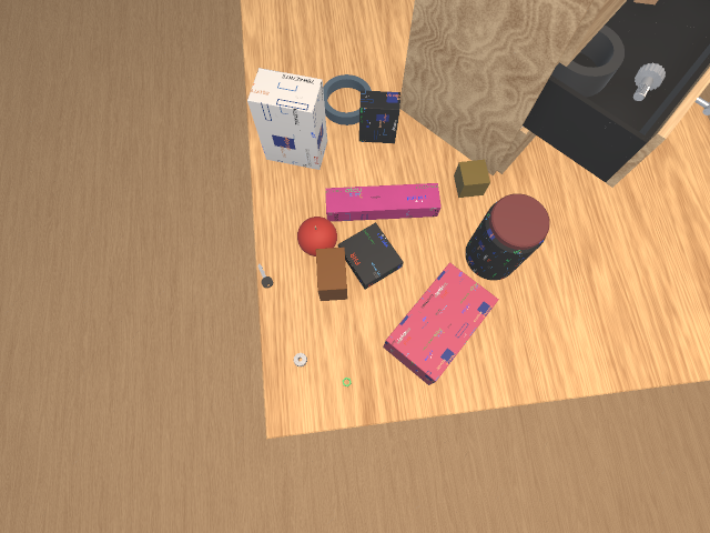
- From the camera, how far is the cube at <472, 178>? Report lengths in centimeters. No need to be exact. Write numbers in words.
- eighty centimetres
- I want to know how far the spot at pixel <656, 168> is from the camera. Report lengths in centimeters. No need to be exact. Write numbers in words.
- eighty-six centimetres
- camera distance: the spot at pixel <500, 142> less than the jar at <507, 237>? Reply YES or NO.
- NO
